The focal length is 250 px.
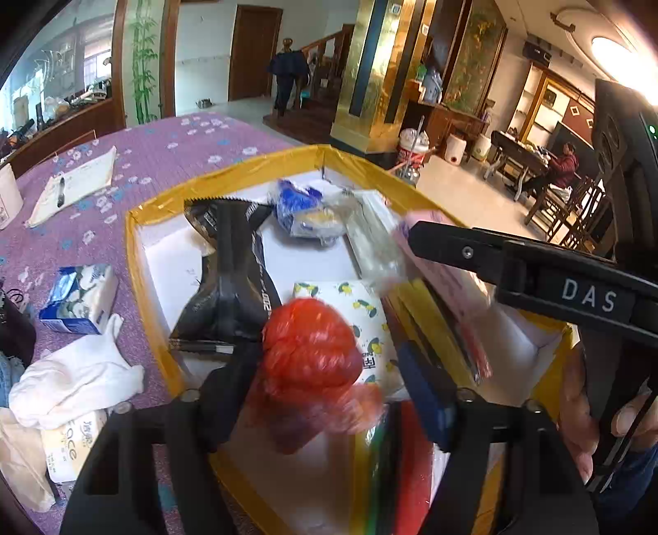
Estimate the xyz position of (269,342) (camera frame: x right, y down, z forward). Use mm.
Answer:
(-25, 28, 105)

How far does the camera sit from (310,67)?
2517 mm

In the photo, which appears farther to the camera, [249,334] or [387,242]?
[387,242]

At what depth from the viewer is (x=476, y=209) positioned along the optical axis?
2150 millimetres

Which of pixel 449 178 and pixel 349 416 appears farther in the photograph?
pixel 449 178

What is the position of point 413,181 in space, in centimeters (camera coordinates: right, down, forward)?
(74.3, -82.7, 199.9)

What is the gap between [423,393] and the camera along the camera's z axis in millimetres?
78

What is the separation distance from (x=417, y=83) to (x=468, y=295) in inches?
91.57

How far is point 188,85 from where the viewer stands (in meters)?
2.820

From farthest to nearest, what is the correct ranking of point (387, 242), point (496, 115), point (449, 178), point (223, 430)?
point (496, 115) → point (449, 178) → point (387, 242) → point (223, 430)

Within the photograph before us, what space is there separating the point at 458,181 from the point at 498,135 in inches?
42.90

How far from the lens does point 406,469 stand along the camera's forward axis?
0.087 meters

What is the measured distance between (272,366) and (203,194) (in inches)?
7.13

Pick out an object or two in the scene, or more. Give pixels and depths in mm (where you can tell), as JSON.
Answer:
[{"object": "black foil pouch", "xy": [230, 272], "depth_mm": 135}, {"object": "purple floral tablecloth", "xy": [173, 144], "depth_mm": 356}, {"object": "crumpled red plastic bag", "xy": [309, 350], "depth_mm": 99}, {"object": "white cloth", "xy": [78, 375]}]

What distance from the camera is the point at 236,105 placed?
11.178ft

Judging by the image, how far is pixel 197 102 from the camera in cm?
318.3

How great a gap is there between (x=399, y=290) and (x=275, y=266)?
9.4 cm

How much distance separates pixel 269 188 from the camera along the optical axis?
249 millimetres
